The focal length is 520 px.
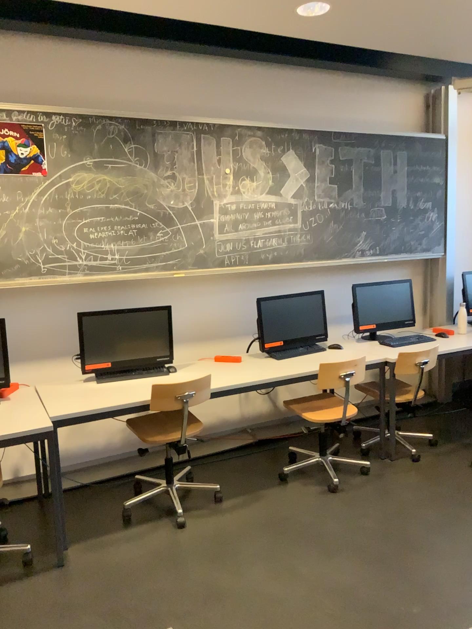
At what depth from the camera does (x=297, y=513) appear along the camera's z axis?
2.97 meters

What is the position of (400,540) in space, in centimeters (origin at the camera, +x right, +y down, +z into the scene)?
(84, 119, 267)

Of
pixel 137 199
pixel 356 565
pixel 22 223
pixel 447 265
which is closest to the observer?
pixel 356 565

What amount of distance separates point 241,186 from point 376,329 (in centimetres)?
161

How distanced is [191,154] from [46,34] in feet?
3.67

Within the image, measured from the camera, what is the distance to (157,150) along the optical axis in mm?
3410

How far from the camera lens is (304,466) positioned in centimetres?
349

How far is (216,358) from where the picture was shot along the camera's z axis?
140 inches

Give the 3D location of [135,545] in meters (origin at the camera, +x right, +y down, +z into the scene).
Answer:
(-0.52, 1.24, 2.72)

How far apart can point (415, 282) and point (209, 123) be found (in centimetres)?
230

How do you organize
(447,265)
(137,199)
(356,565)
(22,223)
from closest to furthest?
1. (356,565)
2. (22,223)
3. (137,199)
4. (447,265)

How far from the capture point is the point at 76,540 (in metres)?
2.77

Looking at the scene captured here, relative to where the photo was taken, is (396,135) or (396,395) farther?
(396,135)

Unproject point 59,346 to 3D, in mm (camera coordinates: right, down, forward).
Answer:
(-1191, 263, 3543)

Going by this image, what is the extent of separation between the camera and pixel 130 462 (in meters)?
3.58

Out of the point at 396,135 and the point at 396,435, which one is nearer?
the point at 396,435

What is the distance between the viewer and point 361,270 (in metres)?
4.42

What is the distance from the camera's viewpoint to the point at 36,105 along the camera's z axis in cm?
324

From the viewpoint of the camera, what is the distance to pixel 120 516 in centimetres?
300

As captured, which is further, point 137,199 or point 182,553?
point 137,199

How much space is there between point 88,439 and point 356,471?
6.15 feet

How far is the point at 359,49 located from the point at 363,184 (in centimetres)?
99

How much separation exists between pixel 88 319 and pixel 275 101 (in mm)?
2223
